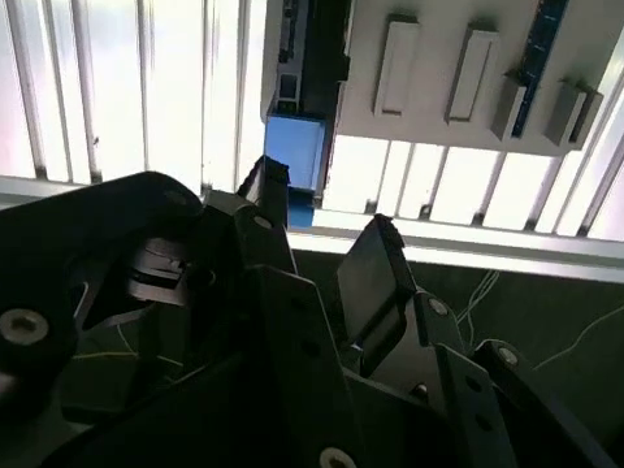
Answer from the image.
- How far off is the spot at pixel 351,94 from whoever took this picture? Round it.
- 32 centimeters.
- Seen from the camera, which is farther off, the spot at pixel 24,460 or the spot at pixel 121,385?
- The spot at pixel 121,385.
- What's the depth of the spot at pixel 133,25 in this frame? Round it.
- 31 centimeters.
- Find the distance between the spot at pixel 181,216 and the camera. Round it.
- 11 centimeters.
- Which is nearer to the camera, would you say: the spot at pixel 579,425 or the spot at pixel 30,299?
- The spot at pixel 30,299.
